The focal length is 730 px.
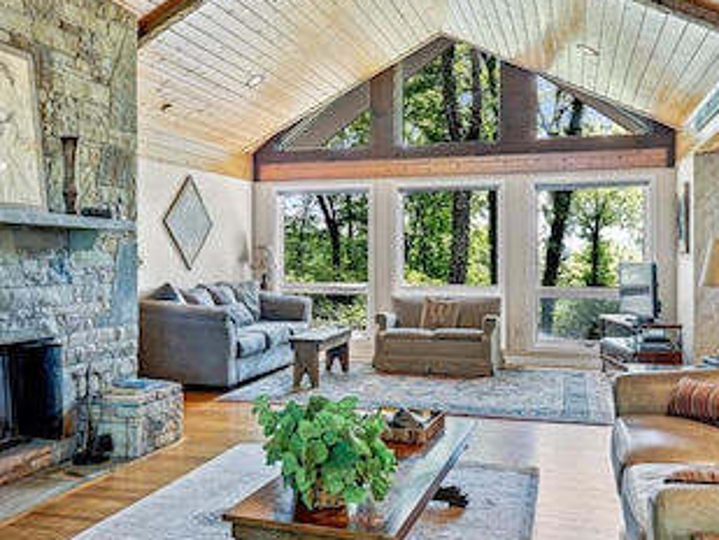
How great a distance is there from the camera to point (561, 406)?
5.95 metres

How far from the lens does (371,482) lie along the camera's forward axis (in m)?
2.25

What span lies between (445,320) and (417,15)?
10.5 ft

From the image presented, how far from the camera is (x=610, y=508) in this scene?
361 centimetres

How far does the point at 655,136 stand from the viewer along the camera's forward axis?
798cm

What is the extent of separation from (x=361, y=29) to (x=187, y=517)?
5390 millimetres

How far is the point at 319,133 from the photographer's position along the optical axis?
30.4 feet

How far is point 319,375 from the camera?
728 centimetres

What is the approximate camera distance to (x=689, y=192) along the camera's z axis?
7.05 metres

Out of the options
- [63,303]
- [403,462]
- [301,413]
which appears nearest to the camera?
[301,413]

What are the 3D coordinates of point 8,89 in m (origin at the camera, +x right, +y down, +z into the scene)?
(-1.93, -0.99, 3.96)

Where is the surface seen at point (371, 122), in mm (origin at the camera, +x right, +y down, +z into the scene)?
(144, -1843, 9042)

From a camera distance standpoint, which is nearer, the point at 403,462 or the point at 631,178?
the point at 403,462

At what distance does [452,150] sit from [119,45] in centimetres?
459

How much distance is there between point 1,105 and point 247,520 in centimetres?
284

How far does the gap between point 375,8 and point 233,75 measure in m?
1.53

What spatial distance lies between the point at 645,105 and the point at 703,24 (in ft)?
10.3

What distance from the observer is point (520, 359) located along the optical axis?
8386 millimetres

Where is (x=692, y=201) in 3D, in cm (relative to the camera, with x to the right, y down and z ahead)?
(317, -65, 694)

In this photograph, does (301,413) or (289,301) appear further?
(289,301)

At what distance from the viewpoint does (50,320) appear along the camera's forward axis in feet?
14.3

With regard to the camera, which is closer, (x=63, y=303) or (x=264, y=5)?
(x=63, y=303)

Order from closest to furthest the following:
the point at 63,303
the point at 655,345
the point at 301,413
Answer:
1. the point at 301,413
2. the point at 63,303
3. the point at 655,345
